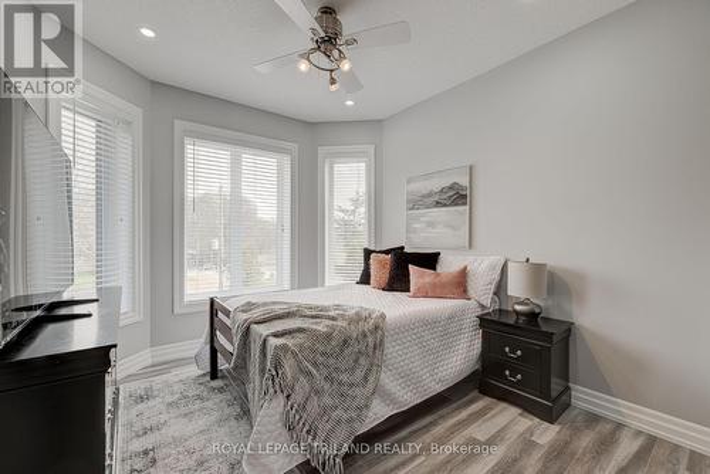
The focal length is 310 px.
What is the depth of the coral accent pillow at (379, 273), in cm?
335.9
